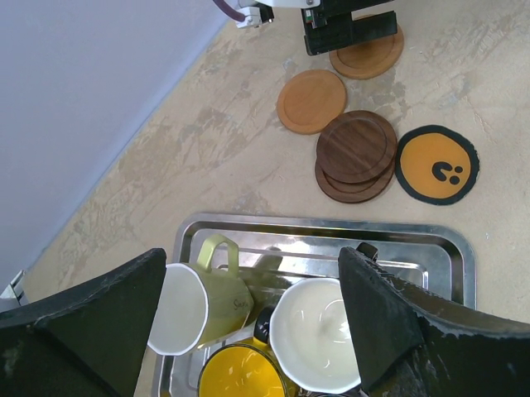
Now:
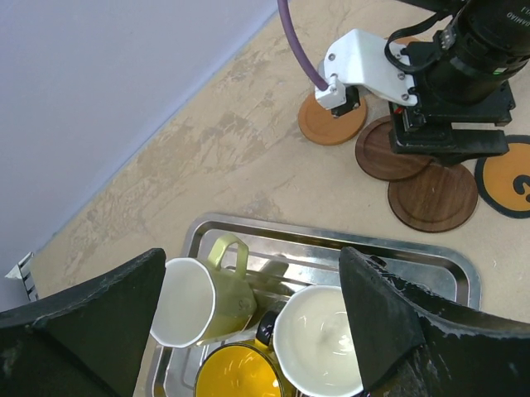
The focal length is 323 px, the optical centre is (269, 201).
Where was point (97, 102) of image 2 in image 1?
[68, 110]
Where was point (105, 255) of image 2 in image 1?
[97, 266]
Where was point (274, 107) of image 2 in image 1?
[252, 98]
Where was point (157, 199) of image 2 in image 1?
[143, 204]
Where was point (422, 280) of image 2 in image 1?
[416, 260]
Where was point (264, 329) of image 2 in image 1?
[261, 327]
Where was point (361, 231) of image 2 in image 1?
[351, 216]
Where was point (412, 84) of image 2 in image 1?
moved
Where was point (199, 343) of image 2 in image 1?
[199, 347]
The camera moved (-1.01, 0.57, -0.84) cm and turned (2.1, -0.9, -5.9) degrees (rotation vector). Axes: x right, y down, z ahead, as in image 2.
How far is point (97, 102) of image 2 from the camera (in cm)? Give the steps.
In image 1: (68, 110)
Lens distortion: small
Without the rotation = (68, 110) rotated by (-2.1, 0.9, 5.9) degrees = (87, 104)
Disparity in x = 87 - 97 = -10 px
Pixels from centre = 87 - 269 = -182 px
Depth = (focal length · move right - pixels from centre · move ahead) / disparity = (323 · (-1.01) - (-182) · (-0.84)) / (-10) = (-326.23 - 152.88) / (-10) = -479.11 / (-10) = 47.9 cm
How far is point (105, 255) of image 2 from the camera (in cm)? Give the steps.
In image 1: (97, 266)
Lens distortion: small
Without the rotation = (97, 266) rotated by (-2.1, 0.9, 5.9) degrees = (96, 260)
Disparity in x = 96 - 105 = -9 px, too small to triangulate
Depth by eye ≈ 50.2 cm
